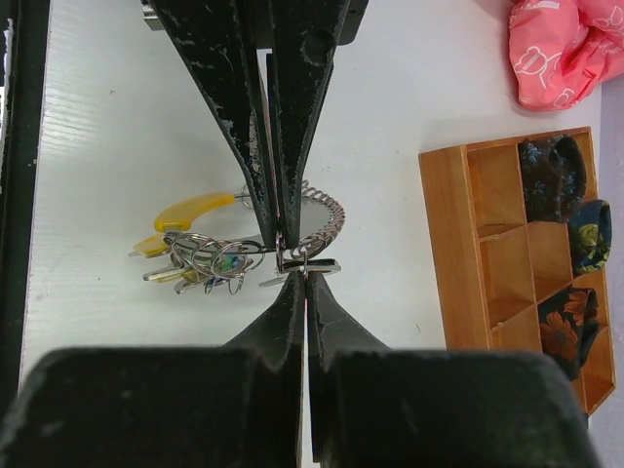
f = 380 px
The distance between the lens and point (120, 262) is 22.4 centimeters.
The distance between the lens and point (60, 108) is 20.8 centimeters.
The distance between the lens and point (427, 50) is 36.9 centimeters.
